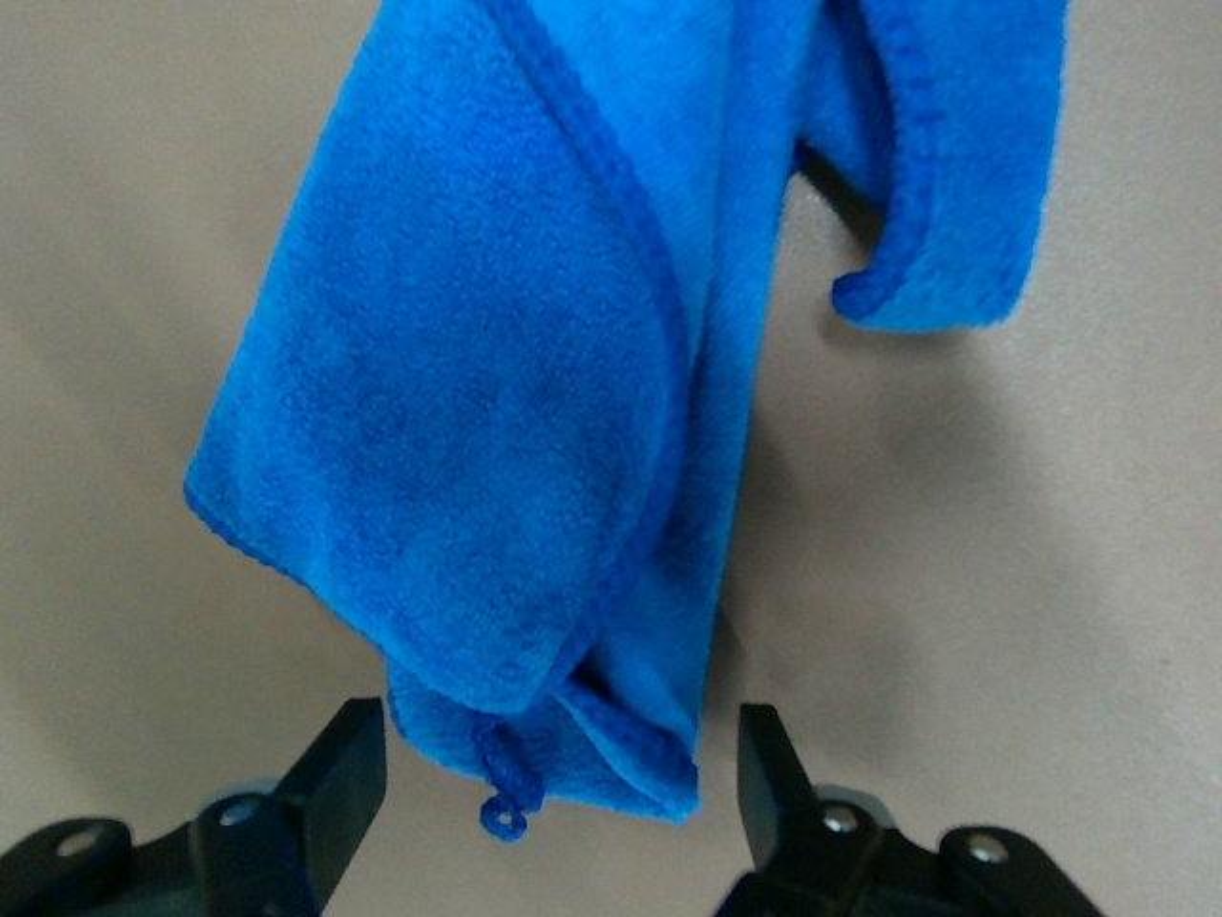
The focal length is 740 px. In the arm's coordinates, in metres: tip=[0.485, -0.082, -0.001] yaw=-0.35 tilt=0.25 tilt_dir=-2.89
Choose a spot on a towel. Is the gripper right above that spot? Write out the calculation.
Towel: pixel (478, 425)
Going straight down, the gripper lands at: (567, 730)
Offset right in the picture ≈ -0.012 m
Offset up in the picture ≈ 0.072 m
Picture right, in the arm's axes = (cos(yaw), sin(yaw)) = (cos(-0.35), sin(-0.35)) = (0.939, -0.343)
Picture up, in the arm's axes = (-sin(yaw), cos(yaw)) = (0.343, 0.939)
Move = offset right * picture right + offset up * picture up = -0.012 * (0.939, -0.343) + 0.072 * (0.343, 0.939) = (0.013, 0.072) m
Target = tip + move = (0.485, -0.082) + (0.013, 0.072) = (0.498, -0.010) m
Length of the move = sqrt(0.013^2 + 0.072^2) = 0.073 m
Lined up (within 0.02 m)? 0.073 >= 0.02, so no
